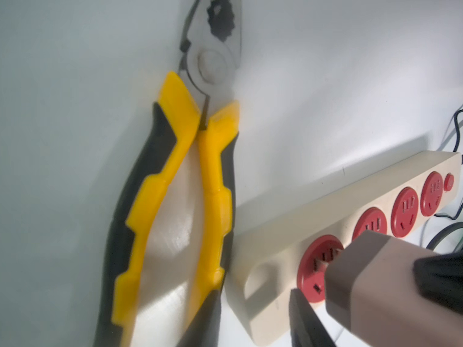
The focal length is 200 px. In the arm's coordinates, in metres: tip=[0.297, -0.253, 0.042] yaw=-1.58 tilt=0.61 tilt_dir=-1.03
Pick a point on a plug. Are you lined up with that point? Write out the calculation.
Plug: pixel (388, 284)
Spot straight below the gripper: (254, 296)
Error right in the picture ≈ 0.034 m
Error up in the picture ≈ 0.017 m
Picture right, in the arm's axes = (cos(yaw), sin(yaw)) = (cos(-1.58), sin(-1.58)) = (-0.009, -1.000)
Picture up, in the arm's axes = (-sin(yaw), cos(yaw)) = (1.000, -0.009)
Move = error right · picture right + error up · picture up = 0.034 · (-0.009, -1.000) + 0.017 · (1.000, -0.009) = (0.017, -0.034) m
Target = tip + move = (0.297, -0.253) + (0.017, -0.034) = (0.314, -0.287) m
Distance to move = √(0.017² + (-0.034)²) = 0.038 m
Lined up (within 0.02 m)? 0.038 ≥ 0.02, so no
